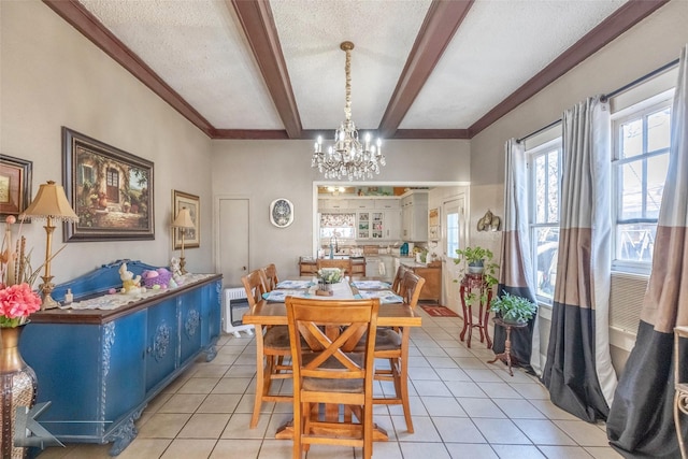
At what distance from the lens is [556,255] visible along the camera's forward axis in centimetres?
289

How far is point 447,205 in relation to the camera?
5328 millimetres

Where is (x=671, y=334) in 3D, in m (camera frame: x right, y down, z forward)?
(1.76, 0.57, 1.65)

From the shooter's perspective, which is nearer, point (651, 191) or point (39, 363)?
point (39, 363)

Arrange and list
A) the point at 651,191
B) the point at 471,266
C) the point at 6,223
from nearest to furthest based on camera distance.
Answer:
the point at 6,223 < the point at 651,191 < the point at 471,266

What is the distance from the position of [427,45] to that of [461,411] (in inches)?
106

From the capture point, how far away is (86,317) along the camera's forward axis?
65.5 inches

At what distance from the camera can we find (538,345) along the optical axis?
9.52 feet

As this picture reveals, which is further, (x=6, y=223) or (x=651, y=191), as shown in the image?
(x=651, y=191)

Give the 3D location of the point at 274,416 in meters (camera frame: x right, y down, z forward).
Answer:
(-0.50, 1.34, 2.20)

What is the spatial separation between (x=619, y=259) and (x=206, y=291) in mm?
3478

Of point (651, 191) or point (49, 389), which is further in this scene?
point (651, 191)

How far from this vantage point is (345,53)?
97.7 inches

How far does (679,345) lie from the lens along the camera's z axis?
1.53m

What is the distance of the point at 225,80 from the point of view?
2.96m

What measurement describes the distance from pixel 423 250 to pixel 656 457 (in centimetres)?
505

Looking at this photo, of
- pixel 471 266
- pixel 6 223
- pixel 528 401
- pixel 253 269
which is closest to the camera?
pixel 6 223

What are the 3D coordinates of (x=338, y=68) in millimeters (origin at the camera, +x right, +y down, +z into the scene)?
(-52, -1425, 2721)

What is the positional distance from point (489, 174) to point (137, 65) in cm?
391

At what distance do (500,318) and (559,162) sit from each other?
5.09 feet

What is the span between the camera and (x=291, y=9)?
1.99 metres

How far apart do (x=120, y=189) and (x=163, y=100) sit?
1.20 m

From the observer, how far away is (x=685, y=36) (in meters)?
1.73
